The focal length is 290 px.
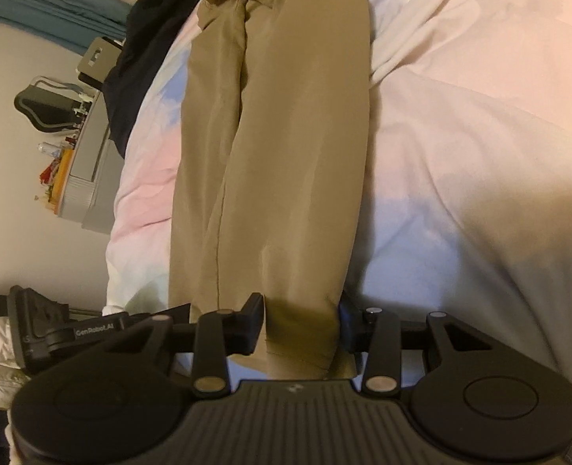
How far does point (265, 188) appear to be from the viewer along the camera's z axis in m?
0.165

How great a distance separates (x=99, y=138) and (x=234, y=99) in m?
1.286

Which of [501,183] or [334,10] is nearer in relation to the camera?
[501,183]

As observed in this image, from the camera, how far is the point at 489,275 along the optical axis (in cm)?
10.2

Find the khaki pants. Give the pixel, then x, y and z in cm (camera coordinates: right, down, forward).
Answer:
(291,143), at (0.3, -5.1, 16.3)

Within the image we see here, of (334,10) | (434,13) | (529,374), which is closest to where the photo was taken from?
(529,374)

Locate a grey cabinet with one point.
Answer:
(91,175)

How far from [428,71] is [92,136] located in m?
1.436

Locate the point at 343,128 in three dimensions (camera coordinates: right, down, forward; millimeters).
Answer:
(30, -56, 149)

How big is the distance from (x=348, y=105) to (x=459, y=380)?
14.4 cm

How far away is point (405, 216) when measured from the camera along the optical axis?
0.441 feet

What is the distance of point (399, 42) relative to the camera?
5.89 inches

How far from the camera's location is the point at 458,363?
0.059 meters

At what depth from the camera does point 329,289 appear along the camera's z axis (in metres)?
0.128

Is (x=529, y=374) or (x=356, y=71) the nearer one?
(x=529, y=374)

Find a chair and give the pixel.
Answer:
(43, 108)

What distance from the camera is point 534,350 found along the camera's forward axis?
8.0 centimetres

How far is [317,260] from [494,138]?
10.4 cm

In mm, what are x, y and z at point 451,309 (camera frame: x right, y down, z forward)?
(73, 34, 112)

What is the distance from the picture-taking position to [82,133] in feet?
3.520
